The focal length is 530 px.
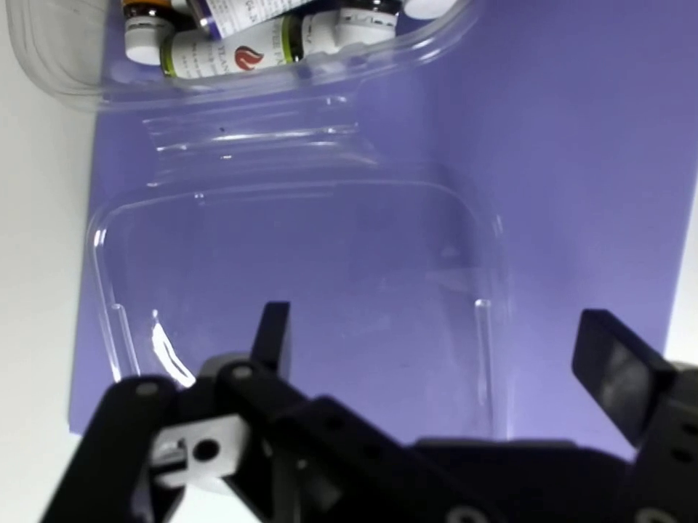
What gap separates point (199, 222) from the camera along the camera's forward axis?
0.830 ft

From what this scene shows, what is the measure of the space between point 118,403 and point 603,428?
18.2 cm

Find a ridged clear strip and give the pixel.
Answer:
(253,142)

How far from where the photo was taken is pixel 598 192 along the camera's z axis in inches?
8.09

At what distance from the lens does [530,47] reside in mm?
210

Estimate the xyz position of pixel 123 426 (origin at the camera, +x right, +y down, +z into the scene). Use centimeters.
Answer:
(-4.1, 3.0, 9.5)

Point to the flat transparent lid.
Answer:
[334, 255]

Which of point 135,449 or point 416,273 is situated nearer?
point 135,449

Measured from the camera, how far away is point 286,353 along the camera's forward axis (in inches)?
5.55

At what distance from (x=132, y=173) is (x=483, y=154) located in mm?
168

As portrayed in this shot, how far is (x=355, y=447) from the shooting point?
3.38 inches

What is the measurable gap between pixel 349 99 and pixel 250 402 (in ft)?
0.525

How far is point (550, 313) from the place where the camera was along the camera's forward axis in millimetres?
212

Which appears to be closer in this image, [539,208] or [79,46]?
[539,208]

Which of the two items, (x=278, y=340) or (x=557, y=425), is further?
(x=557, y=425)

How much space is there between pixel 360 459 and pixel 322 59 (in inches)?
6.70

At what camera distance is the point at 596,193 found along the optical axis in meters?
0.206

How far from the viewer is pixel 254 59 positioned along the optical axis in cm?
21.8

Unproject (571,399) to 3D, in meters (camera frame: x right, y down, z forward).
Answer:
(0.087, 0.054, 0.211)
